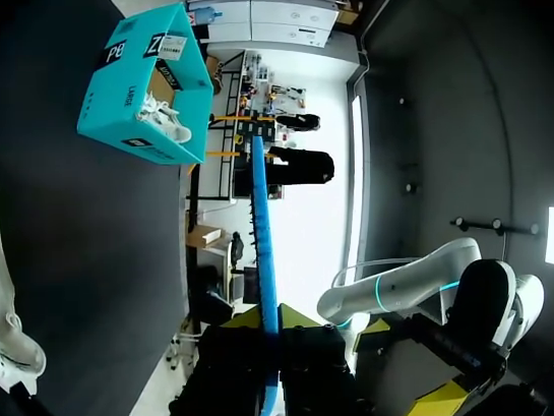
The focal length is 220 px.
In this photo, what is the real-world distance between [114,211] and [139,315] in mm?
312

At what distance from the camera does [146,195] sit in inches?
21.87

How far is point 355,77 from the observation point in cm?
316.4

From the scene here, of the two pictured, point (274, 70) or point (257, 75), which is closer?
point (257, 75)

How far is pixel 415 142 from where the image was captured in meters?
2.69

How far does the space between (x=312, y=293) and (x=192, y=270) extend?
1959 millimetres

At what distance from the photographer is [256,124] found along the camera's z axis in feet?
8.92

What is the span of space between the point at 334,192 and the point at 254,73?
7.459 ft

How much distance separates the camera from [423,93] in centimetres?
235.3

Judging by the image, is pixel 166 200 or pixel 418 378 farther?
pixel 418 378

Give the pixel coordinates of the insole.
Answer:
(263, 238)

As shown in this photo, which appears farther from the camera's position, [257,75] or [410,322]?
[257,75]

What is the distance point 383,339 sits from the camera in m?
0.16

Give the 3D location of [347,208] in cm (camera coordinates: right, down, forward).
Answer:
(113.7, -1.0, 335.9)

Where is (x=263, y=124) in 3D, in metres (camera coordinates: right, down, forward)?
(-0.173, -1.119, 2.722)

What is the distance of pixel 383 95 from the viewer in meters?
2.99

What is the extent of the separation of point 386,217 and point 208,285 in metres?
2.76

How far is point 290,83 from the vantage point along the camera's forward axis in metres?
3.29
